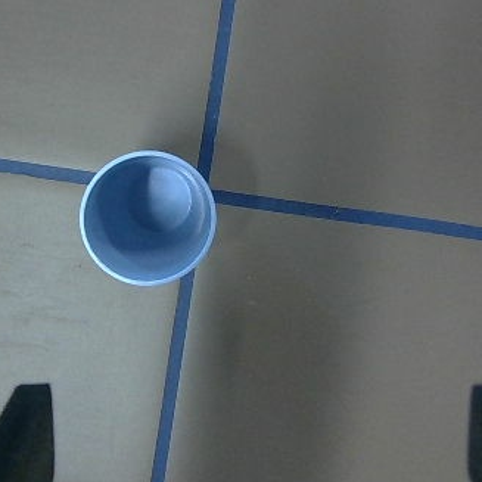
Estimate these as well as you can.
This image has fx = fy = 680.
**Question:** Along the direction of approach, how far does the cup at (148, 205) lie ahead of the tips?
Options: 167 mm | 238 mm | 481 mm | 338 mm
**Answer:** 338 mm

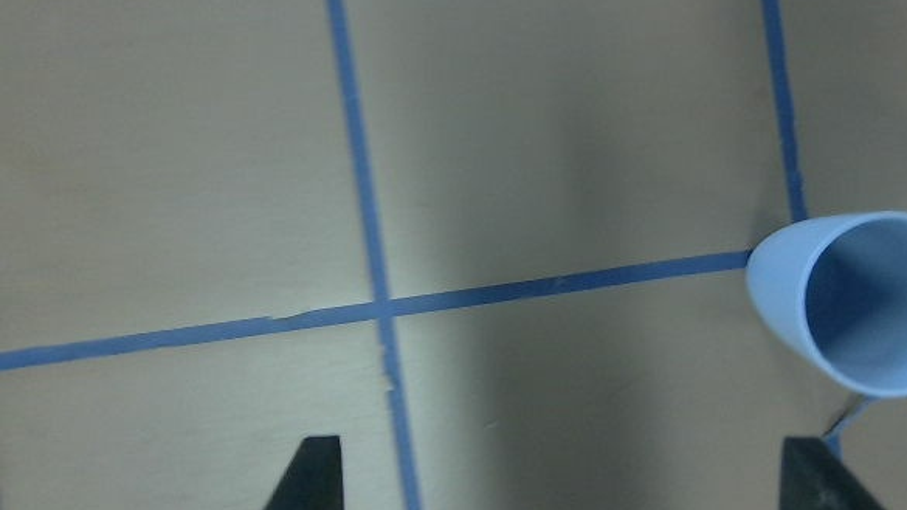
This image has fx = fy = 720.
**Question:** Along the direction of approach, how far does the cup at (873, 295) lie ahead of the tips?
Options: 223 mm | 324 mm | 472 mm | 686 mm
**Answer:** 223 mm

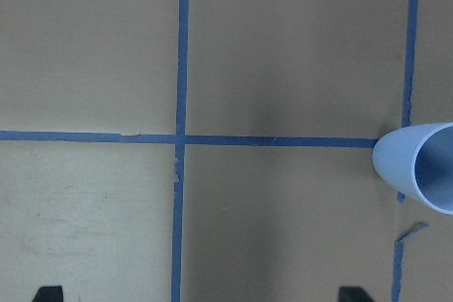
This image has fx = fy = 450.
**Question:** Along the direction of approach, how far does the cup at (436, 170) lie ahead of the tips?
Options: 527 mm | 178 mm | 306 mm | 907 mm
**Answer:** 306 mm

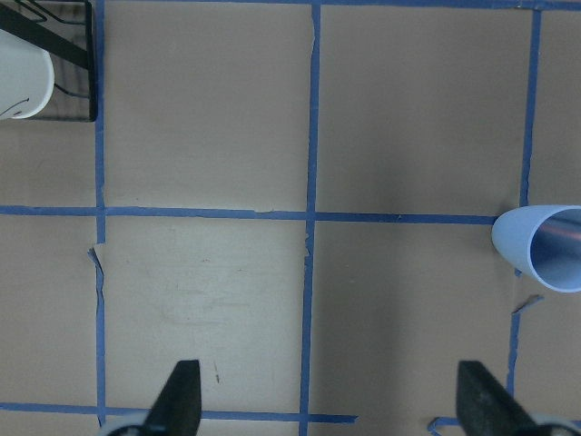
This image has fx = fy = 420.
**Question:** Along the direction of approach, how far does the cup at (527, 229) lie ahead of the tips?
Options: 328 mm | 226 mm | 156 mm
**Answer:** 226 mm

